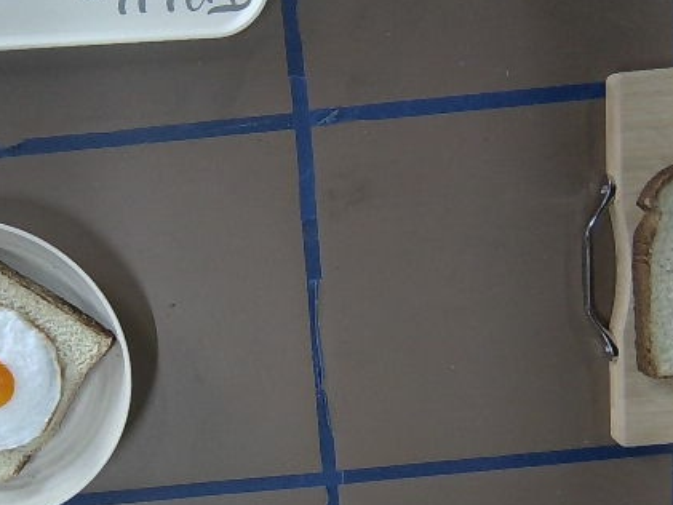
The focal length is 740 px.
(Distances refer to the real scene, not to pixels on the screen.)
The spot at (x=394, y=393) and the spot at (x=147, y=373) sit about 16 centimeters from each other.
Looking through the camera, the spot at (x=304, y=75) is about 46 centimeters away.
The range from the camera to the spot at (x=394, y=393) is 49 centimeters.
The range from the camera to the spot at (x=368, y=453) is 50 centimeters.
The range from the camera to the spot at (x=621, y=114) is 47 centimeters.
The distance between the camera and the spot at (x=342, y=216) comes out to 47 centimeters.
